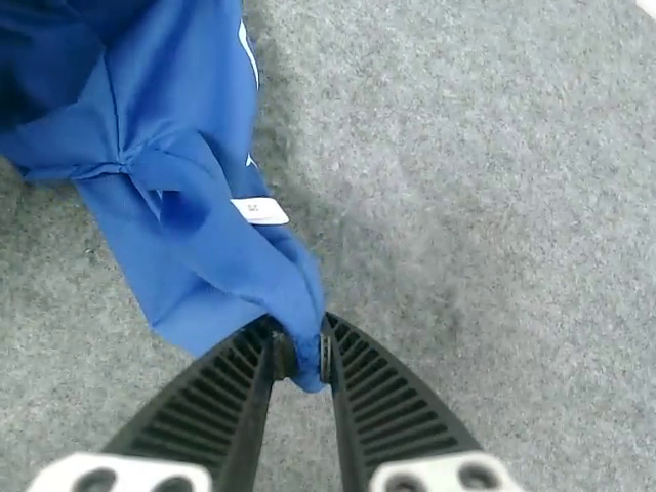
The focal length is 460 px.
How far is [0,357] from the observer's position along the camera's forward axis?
230 millimetres

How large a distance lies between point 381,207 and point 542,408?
17.6 centimetres

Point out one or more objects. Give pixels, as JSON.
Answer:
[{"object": "blue shirt", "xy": [175, 154]}]

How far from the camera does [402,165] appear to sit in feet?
1.008

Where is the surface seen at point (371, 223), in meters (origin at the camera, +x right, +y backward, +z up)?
(0.021, -0.296, 0.014)

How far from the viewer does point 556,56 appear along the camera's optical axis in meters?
0.356

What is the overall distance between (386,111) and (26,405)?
0.871 feet

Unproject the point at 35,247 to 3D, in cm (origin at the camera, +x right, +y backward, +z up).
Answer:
(-15.7, -24.0, -0.1)

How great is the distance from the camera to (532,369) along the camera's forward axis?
0.317 meters

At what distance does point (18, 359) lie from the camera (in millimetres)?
232

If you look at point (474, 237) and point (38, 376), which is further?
point (474, 237)

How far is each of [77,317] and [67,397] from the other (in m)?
0.040

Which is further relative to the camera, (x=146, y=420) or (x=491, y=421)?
(x=491, y=421)

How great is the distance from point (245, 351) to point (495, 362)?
238 mm

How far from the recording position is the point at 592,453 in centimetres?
32.2

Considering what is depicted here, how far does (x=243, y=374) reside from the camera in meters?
0.105

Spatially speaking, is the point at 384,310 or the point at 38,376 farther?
the point at 384,310

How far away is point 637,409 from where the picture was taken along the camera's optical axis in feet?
1.107
